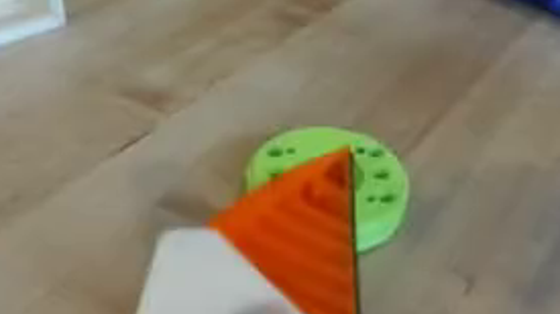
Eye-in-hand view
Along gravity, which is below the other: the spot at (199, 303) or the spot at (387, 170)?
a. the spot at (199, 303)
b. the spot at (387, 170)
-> b. the spot at (387, 170)
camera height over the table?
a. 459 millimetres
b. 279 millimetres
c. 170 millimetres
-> b. 279 millimetres
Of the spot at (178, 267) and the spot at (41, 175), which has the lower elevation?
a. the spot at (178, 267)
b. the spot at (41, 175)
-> b. the spot at (41, 175)
